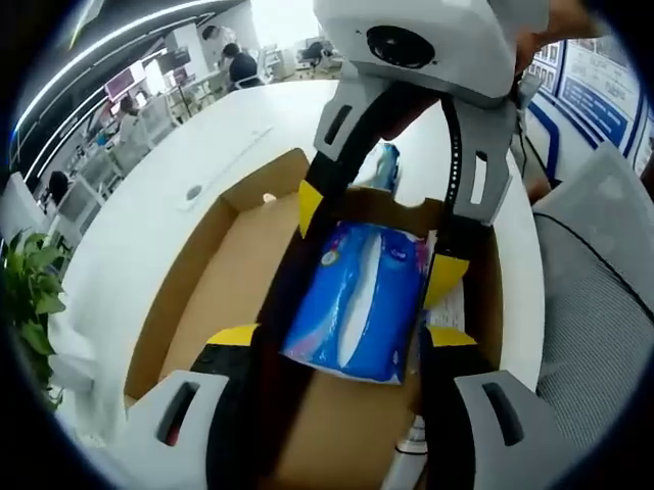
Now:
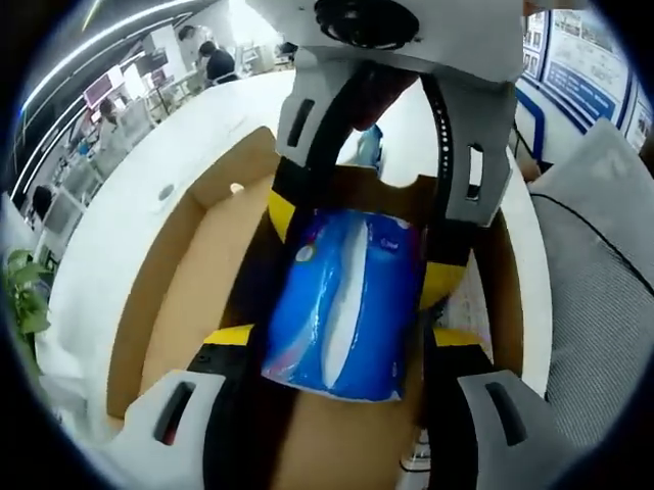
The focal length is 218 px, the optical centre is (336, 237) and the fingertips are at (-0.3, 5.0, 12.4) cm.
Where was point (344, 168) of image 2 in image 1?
[363, 189]
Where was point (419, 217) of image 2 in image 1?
[425, 230]
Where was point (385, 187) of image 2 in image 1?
[398, 206]
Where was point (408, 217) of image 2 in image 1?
[415, 232]
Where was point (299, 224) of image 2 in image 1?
[328, 234]
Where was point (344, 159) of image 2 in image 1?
[365, 178]
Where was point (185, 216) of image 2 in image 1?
[217, 218]
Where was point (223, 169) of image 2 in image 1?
[257, 181]
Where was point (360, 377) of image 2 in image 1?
[368, 360]
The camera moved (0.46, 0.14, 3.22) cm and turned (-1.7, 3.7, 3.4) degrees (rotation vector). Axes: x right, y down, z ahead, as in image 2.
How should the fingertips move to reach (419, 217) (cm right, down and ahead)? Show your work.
Same point in image 1: (425, 230)
Lens distortion: too large to triangulate
Estimated depth ≈ 15.8 cm
Right of the camera ≈ 6.4 cm
Down from the camera ≈ -1.5 cm
From the fingertips = (right, down, depth) - fingertips = (6.4, -1.5, 15.8) - (-0.3, 5.0, 12.4) = (6.7, -6.5, 3.4) cm
If I closed now, would that point be between the fingertips? no
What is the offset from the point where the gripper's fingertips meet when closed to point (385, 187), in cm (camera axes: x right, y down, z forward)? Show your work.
Same point in image 1: (398, 206)
Lens distortion: too large to triangulate
Estimated depth ≈ 14.7 cm
Right of the camera ≈ 3.5 cm
Down from the camera ≈ -3.5 cm
From the fingertips = (right, down, depth) - fingertips = (3.5, -3.5, 14.7) - (-0.3, 5.0, 12.4) = (3.8, -8.5, 2.3) cm
If I closed now, would that point be between the fingertips? no
